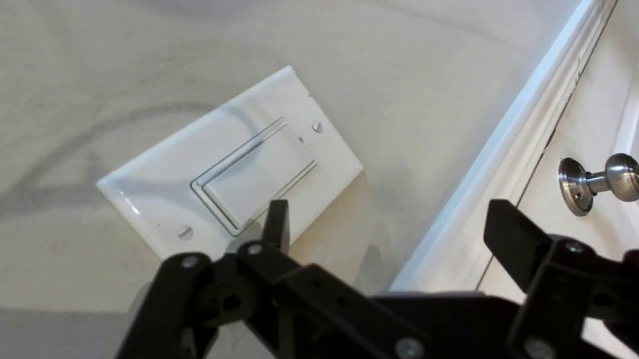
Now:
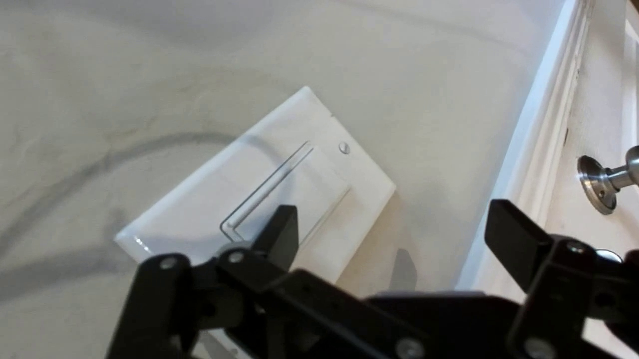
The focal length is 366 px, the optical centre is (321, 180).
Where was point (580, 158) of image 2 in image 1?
[563, 160]
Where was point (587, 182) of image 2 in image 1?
[565, 184]
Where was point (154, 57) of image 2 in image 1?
[146, 26]
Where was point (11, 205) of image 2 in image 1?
[10, 146]
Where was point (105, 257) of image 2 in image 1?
[87, 198]
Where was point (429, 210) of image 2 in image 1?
[393, 192]
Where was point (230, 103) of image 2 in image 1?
[213, 75]
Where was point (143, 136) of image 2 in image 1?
[130, 98]
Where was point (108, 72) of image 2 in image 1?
[103, 36]
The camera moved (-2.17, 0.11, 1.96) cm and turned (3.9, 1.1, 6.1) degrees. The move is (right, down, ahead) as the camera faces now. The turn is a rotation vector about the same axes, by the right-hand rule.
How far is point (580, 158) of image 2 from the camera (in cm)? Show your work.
In image 1: (563, 160)
Lens distortion: small
Without the rotation = (563, 160) rotated by (-3.9, -1.1, -6.1) degrees = (550, 160)
Shift in x = 550 - 580 = -30 px
Pixels from centre = 550 - 321 = 229 px
Depth = (focal length × move right - pixels from centre × move ahead) / shift = (366 × (-2.17) - 229 × 1.96) / (-30) = (-794.22 - 448.84) / (-30) = -1243.06 / (-30) = 41.4 cm
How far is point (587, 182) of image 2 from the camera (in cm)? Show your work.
In image 1: (565, 184)
Lens distortion: small
Without the rotation = (565, 184) rotated by (-3.9, -1.1, -6.1) degrees = (556, 183)
Shift in x = 556 - 587 = -31 px
Pixels from centre = 556 - 321 = 235 px
Depth = (focal length × move right - pixels from centre × move ahead) / shift = (366 × (-2.17) - 235 × 1.96) / (-31) = (-794.22 - 460.6) / (-31) = -1254.82 / (-31) = 40.5 cm
